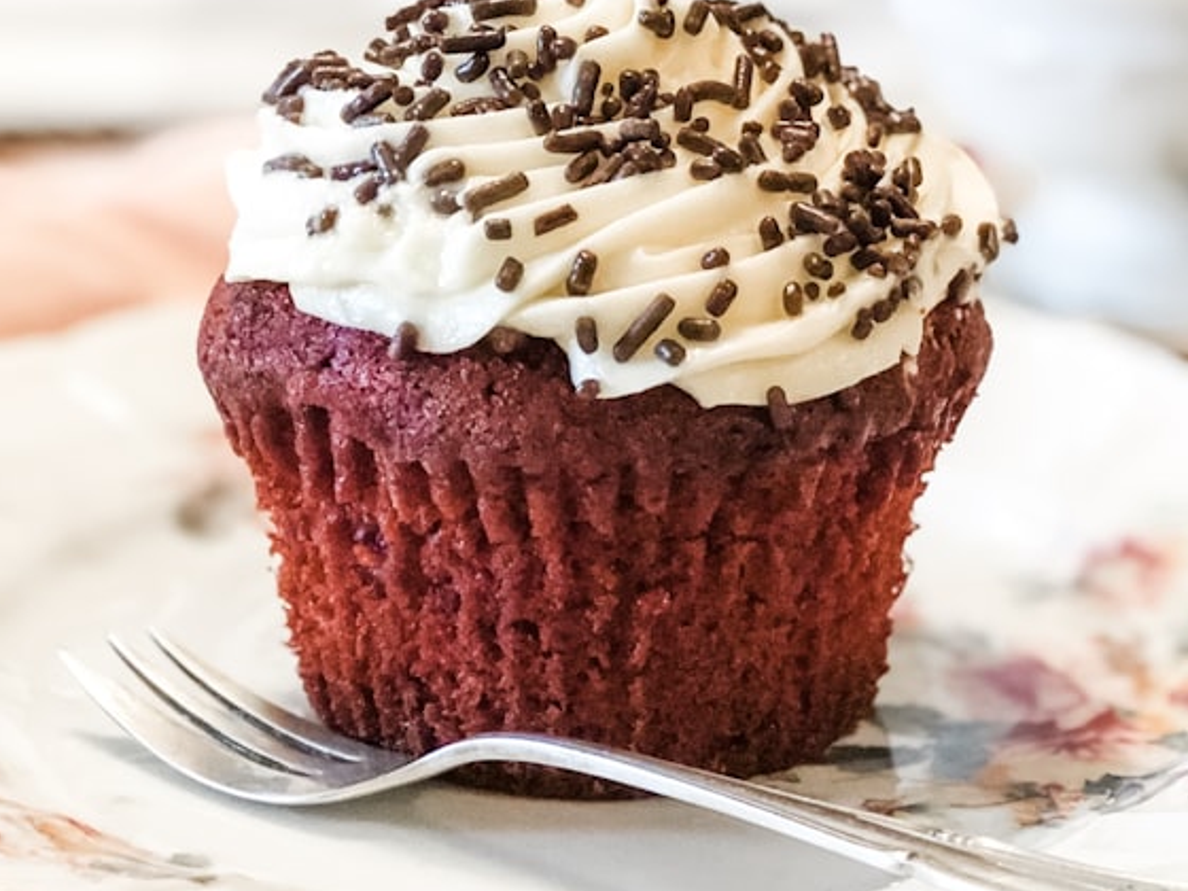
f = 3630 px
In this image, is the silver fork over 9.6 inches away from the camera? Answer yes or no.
yes

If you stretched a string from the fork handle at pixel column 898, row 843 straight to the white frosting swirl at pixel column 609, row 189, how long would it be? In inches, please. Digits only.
2.8

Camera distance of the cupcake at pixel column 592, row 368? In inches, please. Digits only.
14.0

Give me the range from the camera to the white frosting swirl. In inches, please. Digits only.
14.2

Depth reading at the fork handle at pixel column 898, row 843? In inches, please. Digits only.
13.4

